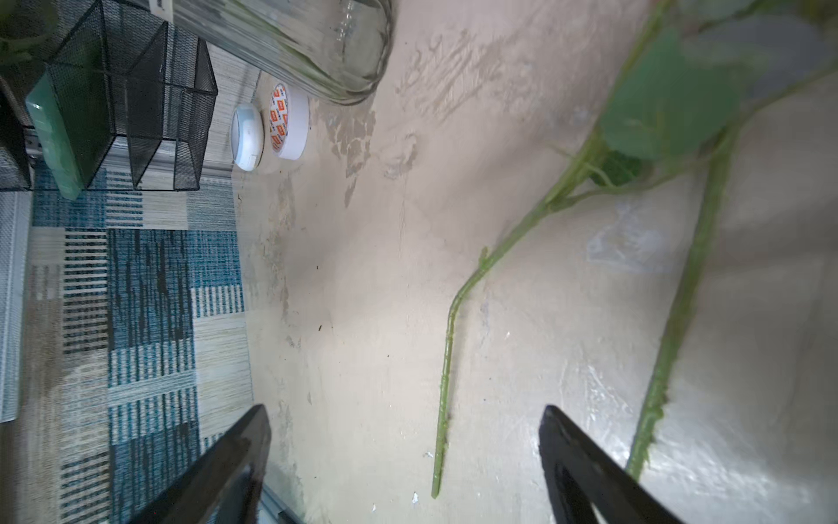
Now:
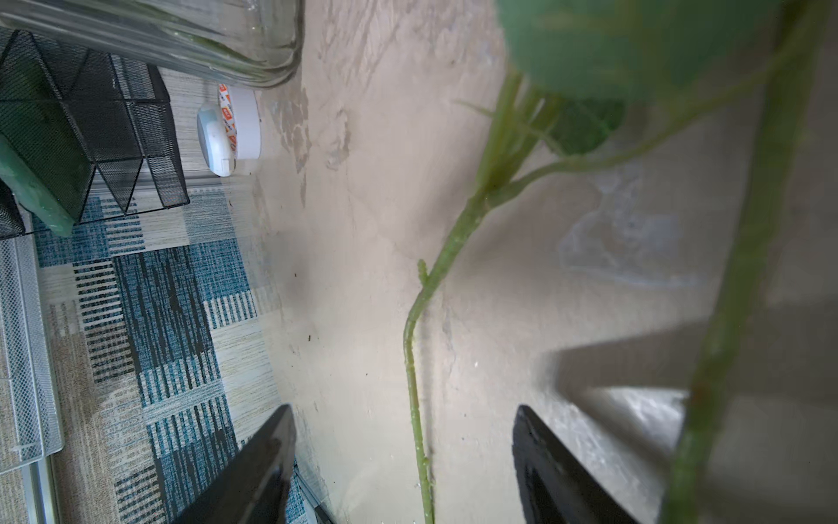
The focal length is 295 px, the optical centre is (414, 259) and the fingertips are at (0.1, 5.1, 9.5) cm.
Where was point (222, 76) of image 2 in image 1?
[303, 86]
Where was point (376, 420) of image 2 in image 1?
[388, 400]
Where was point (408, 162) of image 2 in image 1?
[471, 180]
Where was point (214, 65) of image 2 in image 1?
[302, 76]
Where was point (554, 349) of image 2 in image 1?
[575, 317]
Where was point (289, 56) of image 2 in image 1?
[367, 85]
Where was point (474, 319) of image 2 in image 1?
[511, 299]
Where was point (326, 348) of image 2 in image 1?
[341, 336]
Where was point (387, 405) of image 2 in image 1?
[406, 384]
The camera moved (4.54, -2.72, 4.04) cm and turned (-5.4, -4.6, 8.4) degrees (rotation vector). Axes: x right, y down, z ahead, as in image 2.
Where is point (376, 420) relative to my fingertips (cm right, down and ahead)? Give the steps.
Same point in image 1: (388, 400)
Lens distortion: small
Corrected for the turn = (388, 400) rotated by (5.4, 4.6, -8.4) degrees = (430, 368)
Parallax in x = 430 - 376 = 54 px
Pixels from centre = 430 - 414 = 16 px
Depth = (focal length × move right - pixels from centre × move ahead) / parallax = (295 × 4.54 - 16 × 4.04) / 54 = (1339.3 - 64.64) / 54 = 1274.66 / 54 = 23.6 cm
Right of the camera ≈ -3.1 cm
Down from the camera ≈ 12.0 cm
From the fingertips = (right, down, depth) - fingertips = (-3.1, 12.0, 23.6) - (0.1, 5.1, 9.5) = (-3.2, 6.9, 14.1) cm
Between the fingers? no
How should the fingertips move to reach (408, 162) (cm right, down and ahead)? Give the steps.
Same point in image 1: (471, 180)
Lens distortion: small
Corrected for the turn = (471, 180) rotated by (5.4, 4.6, -8.4) degrees = (483, 138)
Parallax in x = 483 - 408 = 75 px
Pixels from centre = 483 - 414 = 69 px
Depth = (focal length × move right - pixels from centre × move ahead) / parallax = (295 × 4.54 - 69 × 4.04) / 75 = (1339.3 - 278.76) / 75 = 1060.54 / 75 = 14.1 cm
Right of the camera ≈ -0.3 cm
Down from the camera ≈ -4.3 cm
From the fingertips = (right, down, depth) - fingertips = (-0.3, -4.3, 14.1) - (0.1, 5.1, 9.5) = (-0.4, -9.4, 4.6) cm
Between the fingers? no
